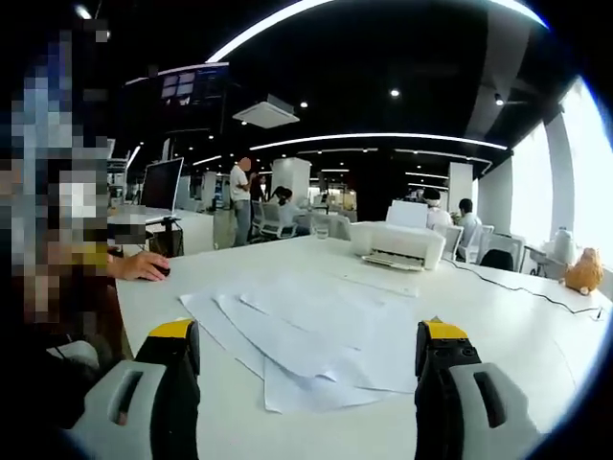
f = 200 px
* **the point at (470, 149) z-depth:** 3.6 m
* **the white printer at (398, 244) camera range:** 0.8 m
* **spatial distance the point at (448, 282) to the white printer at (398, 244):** 0.3 m
